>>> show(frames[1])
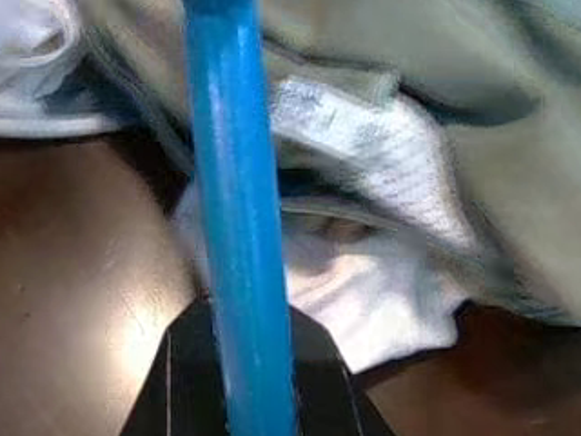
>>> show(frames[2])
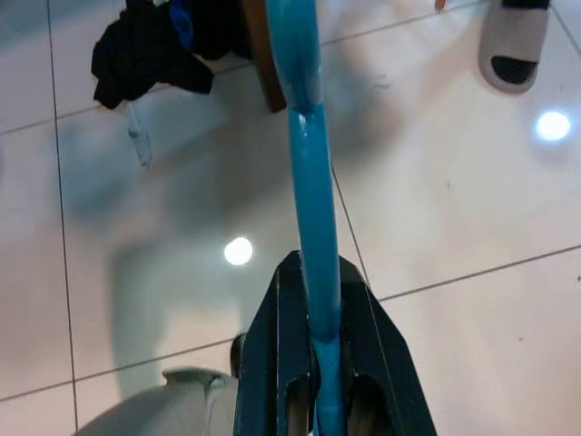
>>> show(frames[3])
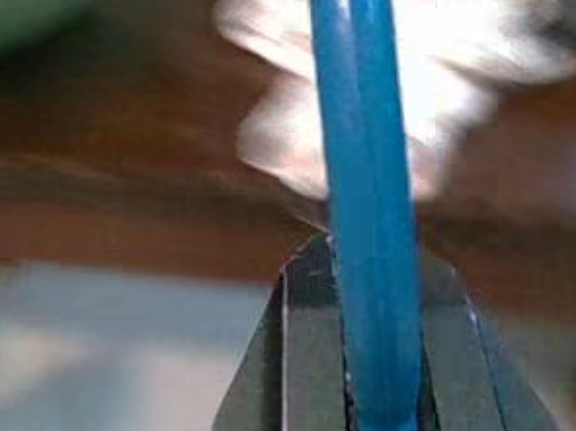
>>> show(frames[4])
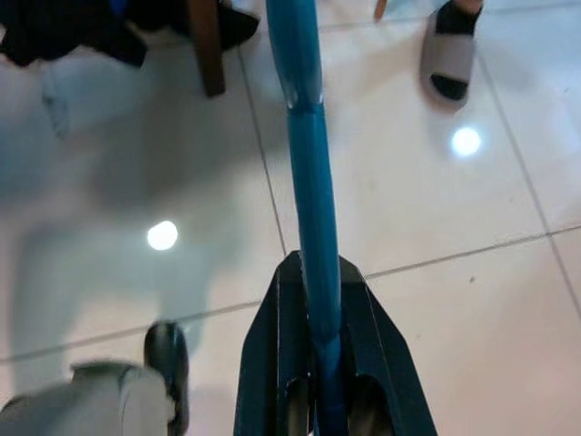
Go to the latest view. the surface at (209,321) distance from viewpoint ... 66.9cm
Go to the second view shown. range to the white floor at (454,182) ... 74.0cm
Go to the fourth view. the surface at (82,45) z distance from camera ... 79.0cm
